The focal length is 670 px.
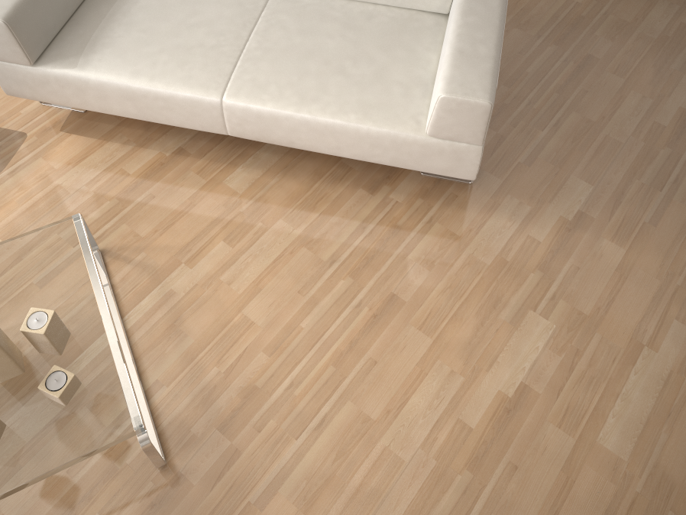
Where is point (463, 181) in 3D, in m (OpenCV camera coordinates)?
(0.45, -0.28, 2.49)

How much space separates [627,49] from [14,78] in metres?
2.53

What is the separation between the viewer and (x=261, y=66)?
88.8 inches

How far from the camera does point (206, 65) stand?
89.0 inches

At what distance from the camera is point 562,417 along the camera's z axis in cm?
205

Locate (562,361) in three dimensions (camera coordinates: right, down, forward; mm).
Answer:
(679, 315, 2137)

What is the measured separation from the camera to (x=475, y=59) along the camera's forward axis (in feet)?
6.61

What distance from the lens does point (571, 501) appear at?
194cm

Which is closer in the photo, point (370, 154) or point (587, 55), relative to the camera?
point (370, 154)

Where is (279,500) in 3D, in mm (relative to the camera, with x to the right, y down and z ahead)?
(-171, 644, 1942)

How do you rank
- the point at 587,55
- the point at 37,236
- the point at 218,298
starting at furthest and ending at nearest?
the point at 587,55 > the point at 218,298 > the point at 37,236

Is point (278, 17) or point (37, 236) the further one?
point (278, 17)

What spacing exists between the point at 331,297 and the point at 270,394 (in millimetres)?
362

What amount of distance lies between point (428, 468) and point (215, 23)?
1644 mm

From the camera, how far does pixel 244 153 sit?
2.57 metres

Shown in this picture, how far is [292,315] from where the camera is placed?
2219mm

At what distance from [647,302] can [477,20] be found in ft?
3.56

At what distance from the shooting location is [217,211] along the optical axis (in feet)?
7.96

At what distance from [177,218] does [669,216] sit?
1773 mm

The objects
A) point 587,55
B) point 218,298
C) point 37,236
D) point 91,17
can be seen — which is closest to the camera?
point 37,236

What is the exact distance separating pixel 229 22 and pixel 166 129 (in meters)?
0.52

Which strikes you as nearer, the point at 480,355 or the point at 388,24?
the point at 480,355

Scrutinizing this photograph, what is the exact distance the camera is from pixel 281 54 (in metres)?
2.28
